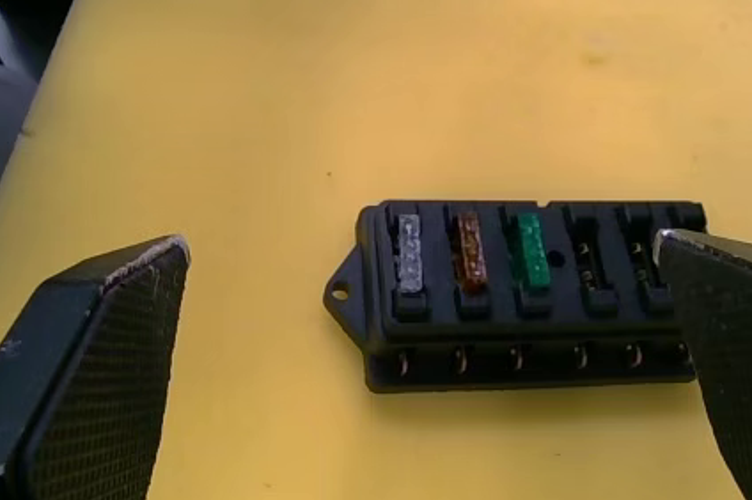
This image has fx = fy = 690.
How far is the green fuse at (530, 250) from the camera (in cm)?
17.7
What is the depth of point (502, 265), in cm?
17.3
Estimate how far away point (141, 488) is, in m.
0.083
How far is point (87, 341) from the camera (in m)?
0.067
